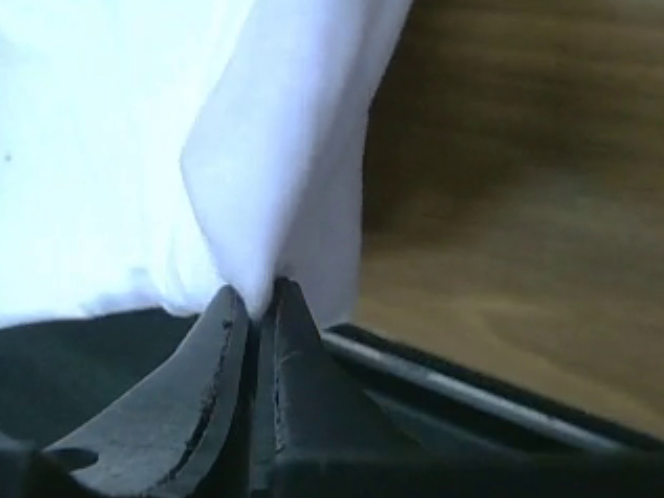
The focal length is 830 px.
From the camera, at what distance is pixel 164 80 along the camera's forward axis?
22.0 cm

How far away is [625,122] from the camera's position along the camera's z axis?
163 millimetres

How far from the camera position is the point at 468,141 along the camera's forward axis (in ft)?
0.611

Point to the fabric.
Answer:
(143, 1)

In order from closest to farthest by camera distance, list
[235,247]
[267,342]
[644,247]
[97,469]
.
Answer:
[97,469] < [267,342] < [235,247] < [644,247]

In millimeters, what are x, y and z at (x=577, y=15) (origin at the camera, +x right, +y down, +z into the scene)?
(47, -45, 158)

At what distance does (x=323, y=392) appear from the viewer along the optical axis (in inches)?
3.70

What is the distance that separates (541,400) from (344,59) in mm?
103

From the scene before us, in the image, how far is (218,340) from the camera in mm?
112

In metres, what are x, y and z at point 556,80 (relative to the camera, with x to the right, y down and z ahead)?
(0.045, -0.034, 0.167)

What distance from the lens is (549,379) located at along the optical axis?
0.203 meters

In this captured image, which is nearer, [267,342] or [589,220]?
[267,342]

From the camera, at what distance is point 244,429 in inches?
3.73

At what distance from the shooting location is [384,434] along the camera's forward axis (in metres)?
0.083

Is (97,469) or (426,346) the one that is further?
(426,346)

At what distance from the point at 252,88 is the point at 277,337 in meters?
0.059

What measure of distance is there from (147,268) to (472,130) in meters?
0.103

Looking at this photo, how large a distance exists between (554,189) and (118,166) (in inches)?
4.89
